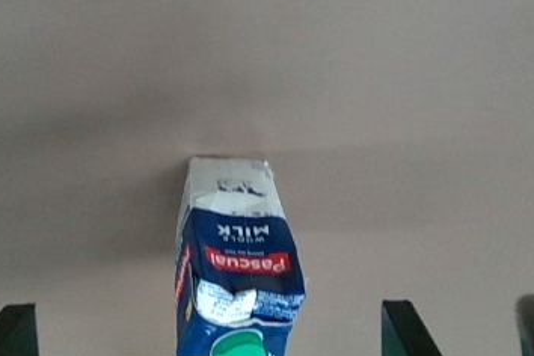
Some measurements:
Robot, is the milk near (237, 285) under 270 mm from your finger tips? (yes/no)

yes

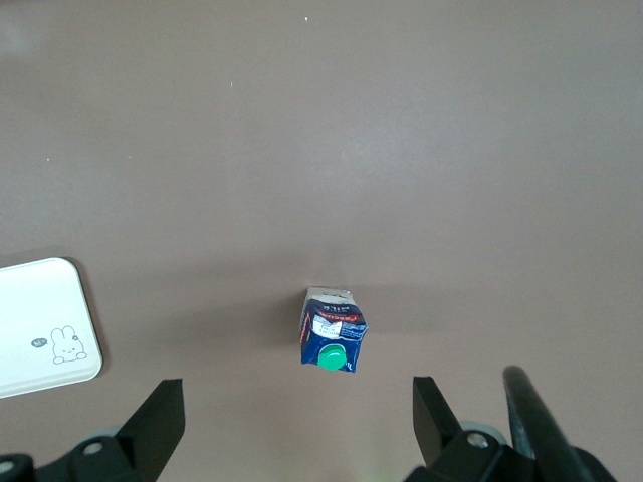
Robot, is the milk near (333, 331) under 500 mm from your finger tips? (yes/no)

yes

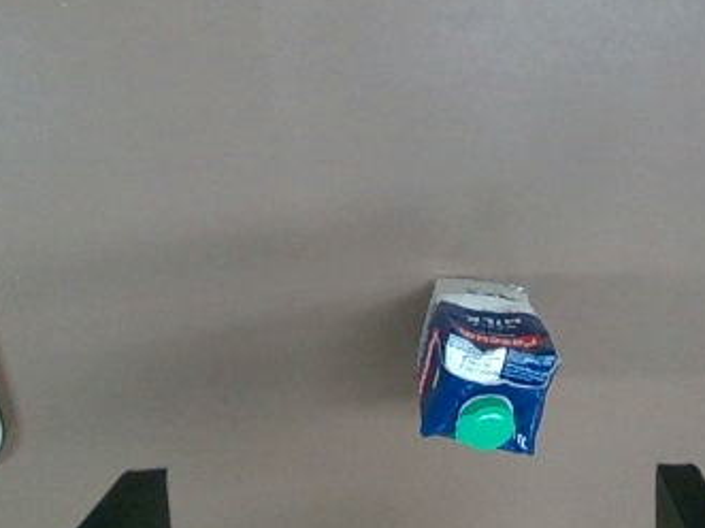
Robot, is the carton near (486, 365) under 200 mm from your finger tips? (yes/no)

no

